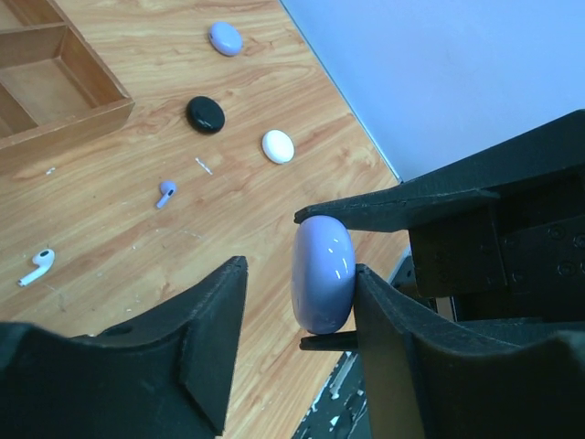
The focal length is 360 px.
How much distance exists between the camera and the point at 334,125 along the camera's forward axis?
0.641m

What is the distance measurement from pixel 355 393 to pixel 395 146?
1.746ft

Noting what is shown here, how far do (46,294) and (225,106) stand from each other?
1.023 feet

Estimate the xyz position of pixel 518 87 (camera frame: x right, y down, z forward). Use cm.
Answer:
(38.5, -23.6, 61.6)

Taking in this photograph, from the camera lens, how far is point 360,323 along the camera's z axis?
12.0 cm

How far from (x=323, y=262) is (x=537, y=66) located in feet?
2.170

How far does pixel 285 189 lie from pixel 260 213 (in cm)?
6.5

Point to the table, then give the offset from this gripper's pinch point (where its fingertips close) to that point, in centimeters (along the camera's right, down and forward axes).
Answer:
(119, 228), offset (-16.9, -1.3, 18.7)

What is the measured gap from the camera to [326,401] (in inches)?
16.49

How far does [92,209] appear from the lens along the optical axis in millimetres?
327

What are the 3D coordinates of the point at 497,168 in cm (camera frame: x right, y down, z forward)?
(8.1, -2.2, 14.4)

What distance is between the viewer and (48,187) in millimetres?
310

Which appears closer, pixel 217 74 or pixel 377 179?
pixel 217 74

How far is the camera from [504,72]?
0.618 metres

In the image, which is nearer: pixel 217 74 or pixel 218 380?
pixel 218 380

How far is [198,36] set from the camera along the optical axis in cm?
49.7

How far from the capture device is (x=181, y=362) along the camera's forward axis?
0.069 meters

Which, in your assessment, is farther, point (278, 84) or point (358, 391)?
point (278, 84)
